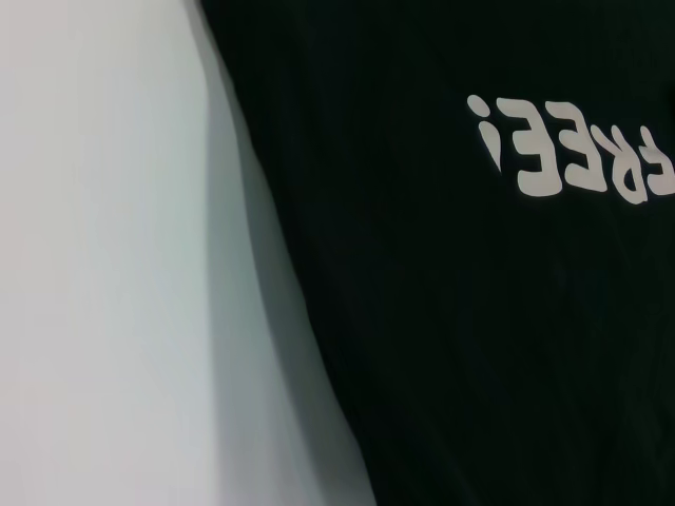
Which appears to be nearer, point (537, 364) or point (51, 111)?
point (51, 111)

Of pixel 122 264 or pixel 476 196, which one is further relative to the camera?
pixel 476 196

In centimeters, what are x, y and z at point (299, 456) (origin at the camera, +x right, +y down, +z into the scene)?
(-1.0, 6.4, 20.5)

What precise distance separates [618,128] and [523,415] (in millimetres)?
204

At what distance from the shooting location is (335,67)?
256mm

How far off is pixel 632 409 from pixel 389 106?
17.2 cm

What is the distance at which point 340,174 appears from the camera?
23.8 centimetres

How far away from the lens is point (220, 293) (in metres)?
0.207

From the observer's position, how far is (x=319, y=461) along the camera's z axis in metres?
0.209

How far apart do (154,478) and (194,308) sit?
0.050 m

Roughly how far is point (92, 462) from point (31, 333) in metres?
0.038

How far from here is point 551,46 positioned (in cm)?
36.2

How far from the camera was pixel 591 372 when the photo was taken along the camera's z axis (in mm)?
281

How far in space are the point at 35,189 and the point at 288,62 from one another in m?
0.102

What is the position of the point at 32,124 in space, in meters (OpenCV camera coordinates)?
(-0.087, -0.039, 0.191)

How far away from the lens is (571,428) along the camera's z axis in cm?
26.3

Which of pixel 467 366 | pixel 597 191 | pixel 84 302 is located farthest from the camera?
pixel 597 191

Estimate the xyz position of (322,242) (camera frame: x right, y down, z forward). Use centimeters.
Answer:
(-0.3, -0.5, 22.4)

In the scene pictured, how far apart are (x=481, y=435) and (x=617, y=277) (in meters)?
0.133

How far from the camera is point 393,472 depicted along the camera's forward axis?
8.35 inches

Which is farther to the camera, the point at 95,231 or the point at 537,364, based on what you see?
the point at 537,364

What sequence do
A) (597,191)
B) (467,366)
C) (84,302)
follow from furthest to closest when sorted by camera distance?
(597,191)
(467,366)
(84,302)

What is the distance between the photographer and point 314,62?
0.810 feet
